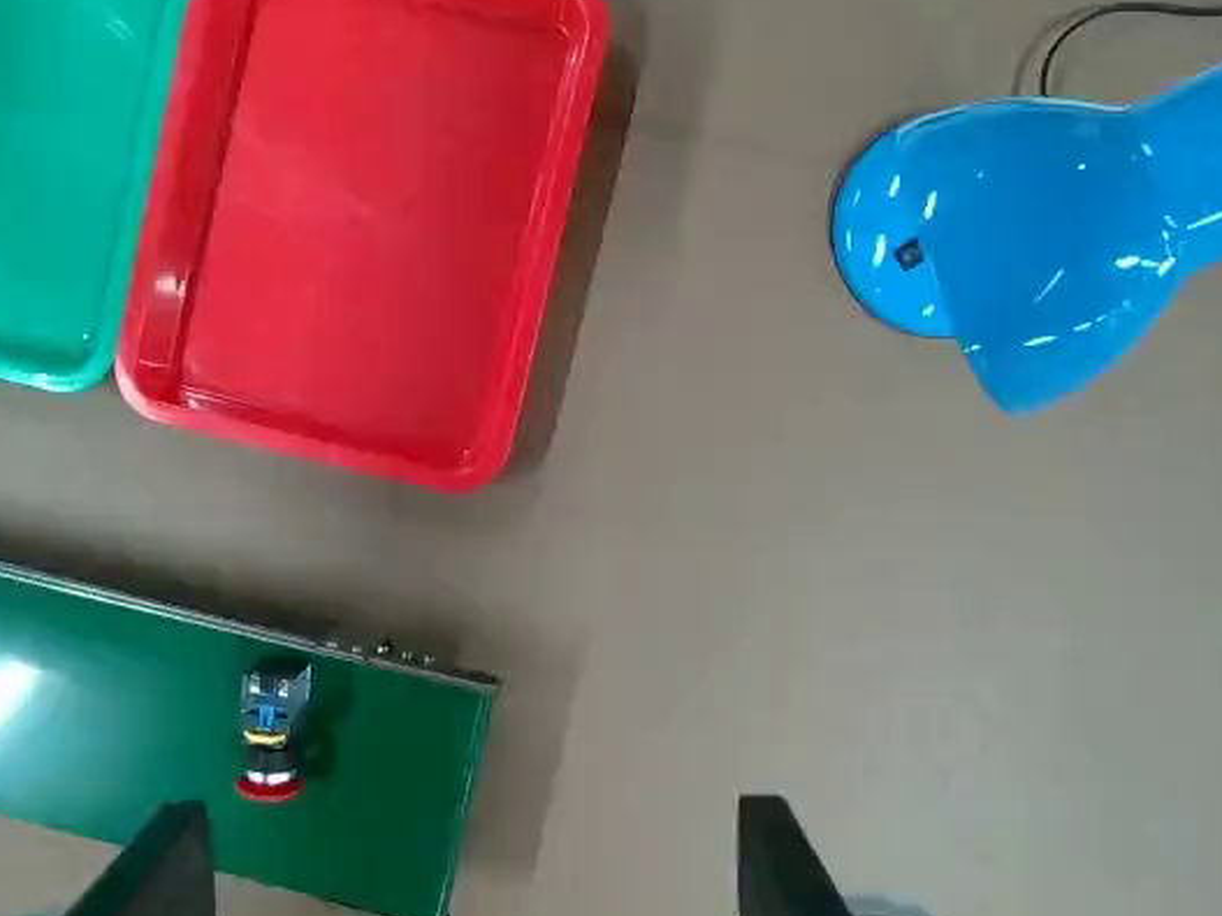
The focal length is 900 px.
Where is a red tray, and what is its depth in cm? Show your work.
Location: (386, 91)
Opposite edges: (164, 150), (557, 240)
Size in the image = √((557 − 164)² + (240 − 150)²) = 403 px
Physical size ≈ 25.7 cm
Depth = focal length × physical size / size in the image = 900 × 25.7 / 403 = 57.4 cm
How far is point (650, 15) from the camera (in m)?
0.574
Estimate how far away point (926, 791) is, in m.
0.594
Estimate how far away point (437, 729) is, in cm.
54.1
